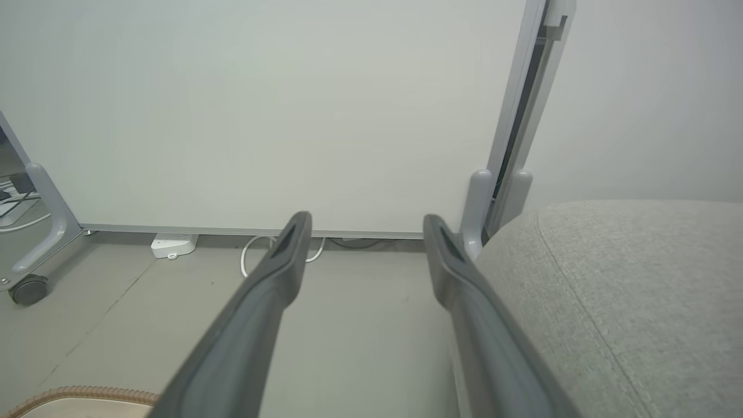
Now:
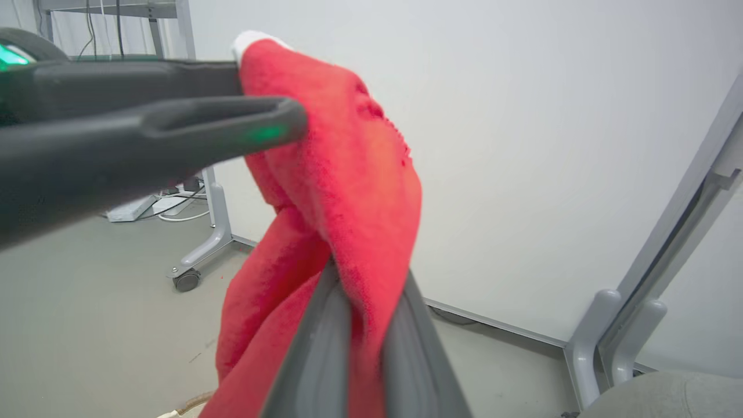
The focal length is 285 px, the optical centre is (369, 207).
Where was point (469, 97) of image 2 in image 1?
out of view
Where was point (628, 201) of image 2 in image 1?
[475, 71]
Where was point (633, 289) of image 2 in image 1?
[500, 165]
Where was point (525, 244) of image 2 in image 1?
[395, 144]
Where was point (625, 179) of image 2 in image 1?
[467, 47]
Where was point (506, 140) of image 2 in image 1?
[344, 25]
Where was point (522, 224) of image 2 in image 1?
[387, 121]
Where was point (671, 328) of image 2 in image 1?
[539, 194]
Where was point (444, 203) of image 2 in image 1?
[304, 117]
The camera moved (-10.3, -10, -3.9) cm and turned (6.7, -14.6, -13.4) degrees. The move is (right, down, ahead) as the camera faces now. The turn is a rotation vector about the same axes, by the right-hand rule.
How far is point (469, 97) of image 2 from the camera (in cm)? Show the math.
Match in image 1: out of view, so can't triangulate
Depth by eye ≈ 47.9 cm
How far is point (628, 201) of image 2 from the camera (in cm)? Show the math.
Match in image 1: (475, 71)
Lens distortion: too large to triangulate
Depth by eye ≈ 45.4 cm
